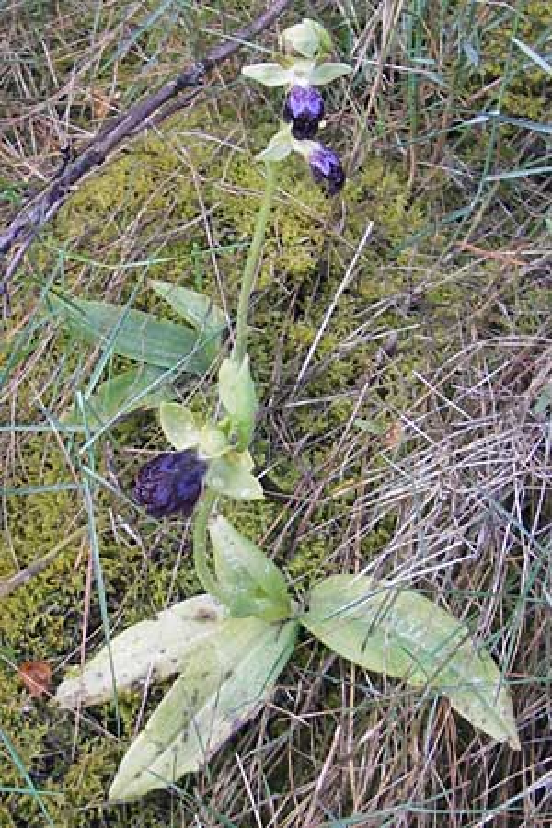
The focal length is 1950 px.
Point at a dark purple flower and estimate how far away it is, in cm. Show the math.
Pixel: (170, 483)
Endpoints: (140, 505), (203, 460)
Size in the image = √((203 - 140)² + (505 - 460)²) = 77 px
Actual size ≈ 1.9 cm
Depth = focal length × actual size / size in the image = 1950 × 1.9 / 77 = 48.1 cm
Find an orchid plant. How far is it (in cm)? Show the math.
Pixel: (234, 567)
Endpoints: (201, 766), (284, 32)
Size in the image = √((284 - 201)² + (766 - 32)²) = 739 px
Actual size ≈ 19.6 cm
Depth = focal length × actual size / size in the image = 1950 × 19.6 / 739 = 51.7 cm
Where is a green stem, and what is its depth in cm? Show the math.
Pixel: (238, 356)
Endpoints: (201, 584), (271, 164)
Size in the image = √((271 - 201)² + (584 - 164)²) = 426 px
Actual size ≈ 11.3 cm
Depth = focal length × actual size / size in the image = 1950 × 11.3 / 426 = 51.7 cm
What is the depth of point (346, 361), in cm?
57.1
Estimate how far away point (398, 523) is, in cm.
53.3
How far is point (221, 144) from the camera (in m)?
0.611
